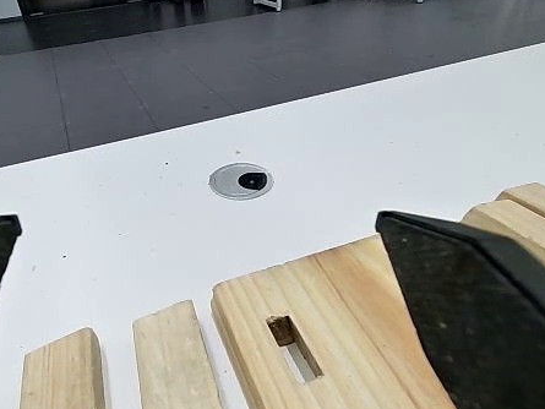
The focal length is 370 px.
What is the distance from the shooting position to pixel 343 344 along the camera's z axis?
0.618 ft

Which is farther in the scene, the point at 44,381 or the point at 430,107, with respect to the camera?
the point at 430,107

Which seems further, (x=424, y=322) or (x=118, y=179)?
(x=118, y=179)

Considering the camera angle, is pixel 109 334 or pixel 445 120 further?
pixel 445 120

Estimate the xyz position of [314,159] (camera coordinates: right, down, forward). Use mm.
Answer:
(41, -46, 389)

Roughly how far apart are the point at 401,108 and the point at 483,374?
466 millimetres

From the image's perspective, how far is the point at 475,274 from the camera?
0.069m

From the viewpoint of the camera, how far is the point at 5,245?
0.268 ft

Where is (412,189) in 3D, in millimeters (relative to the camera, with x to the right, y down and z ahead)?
(122, -13, 349)

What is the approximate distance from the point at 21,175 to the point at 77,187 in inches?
2.97

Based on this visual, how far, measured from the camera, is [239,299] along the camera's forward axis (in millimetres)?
209

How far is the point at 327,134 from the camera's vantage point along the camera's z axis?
43.5 cm

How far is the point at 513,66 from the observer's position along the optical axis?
1.984ft

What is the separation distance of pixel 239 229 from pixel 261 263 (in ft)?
0.139

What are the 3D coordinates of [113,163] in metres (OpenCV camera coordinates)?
(-0.170, -0.044, 0.378)

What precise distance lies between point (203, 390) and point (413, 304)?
0.126m

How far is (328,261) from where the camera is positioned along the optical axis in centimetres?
23.4

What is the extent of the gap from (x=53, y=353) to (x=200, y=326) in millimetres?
82

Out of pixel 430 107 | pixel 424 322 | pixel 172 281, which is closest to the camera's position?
pixel 424 322

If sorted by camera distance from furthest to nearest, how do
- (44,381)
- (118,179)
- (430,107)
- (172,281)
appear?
1. (430,107)
2. (118,179)
3. (172,281)
4. (44,381)

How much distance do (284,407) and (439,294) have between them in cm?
11.4

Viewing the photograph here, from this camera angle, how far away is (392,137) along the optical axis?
428 millimetres

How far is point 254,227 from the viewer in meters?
0.301
